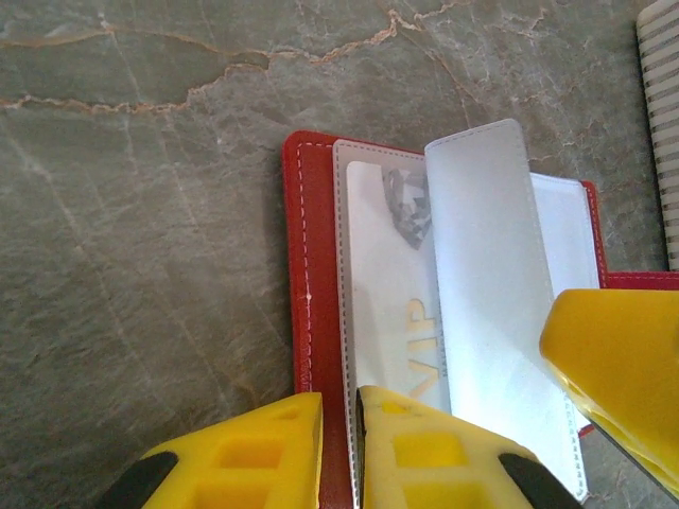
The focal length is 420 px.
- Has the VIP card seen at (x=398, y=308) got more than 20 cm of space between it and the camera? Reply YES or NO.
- NO
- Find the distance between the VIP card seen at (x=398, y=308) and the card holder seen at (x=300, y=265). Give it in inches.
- about 1.2 in
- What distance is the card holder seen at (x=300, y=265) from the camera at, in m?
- about 0.098 m
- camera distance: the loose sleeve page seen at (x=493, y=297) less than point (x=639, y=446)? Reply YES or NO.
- NO
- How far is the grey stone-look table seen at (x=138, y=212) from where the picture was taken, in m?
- about 0.085 m
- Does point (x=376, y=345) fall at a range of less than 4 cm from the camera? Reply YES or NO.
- NO
